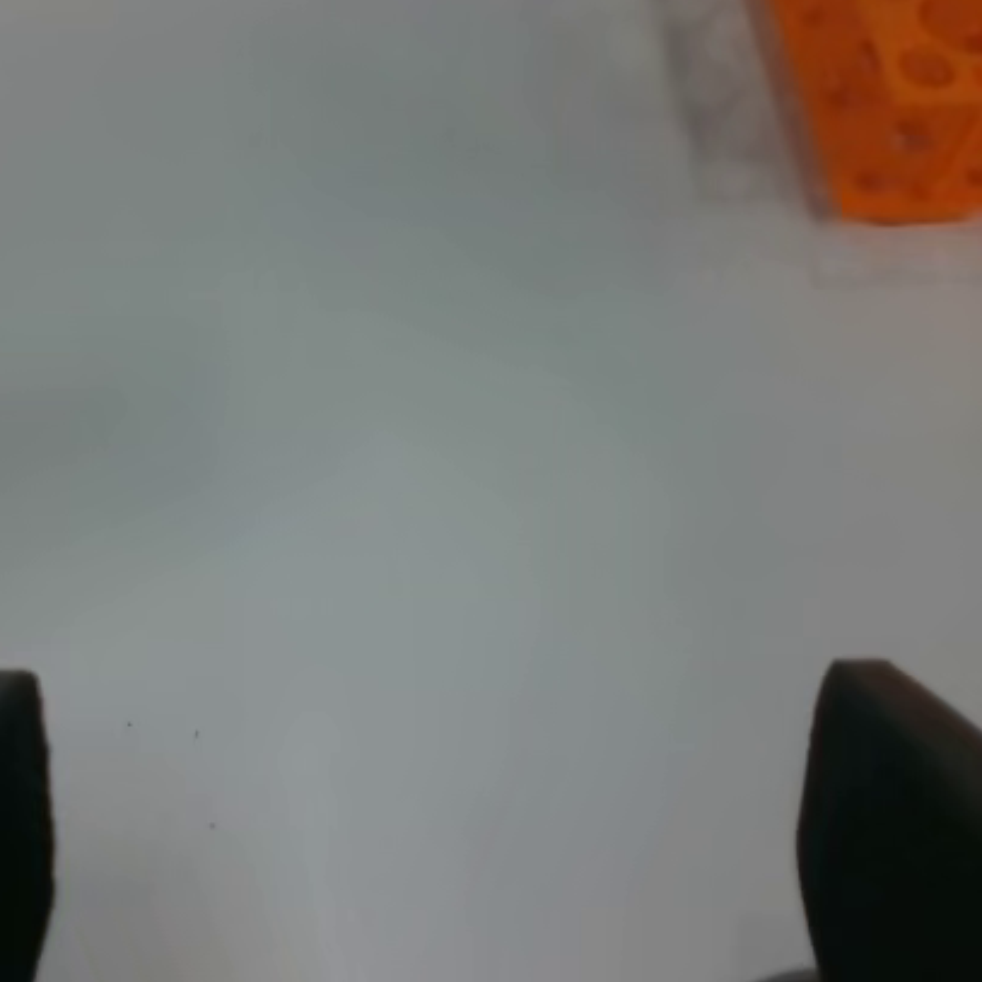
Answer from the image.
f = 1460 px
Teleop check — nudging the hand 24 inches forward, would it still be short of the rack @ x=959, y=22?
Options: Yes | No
No

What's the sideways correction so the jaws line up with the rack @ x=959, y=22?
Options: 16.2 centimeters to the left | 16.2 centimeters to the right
16.2 centimeters to the right

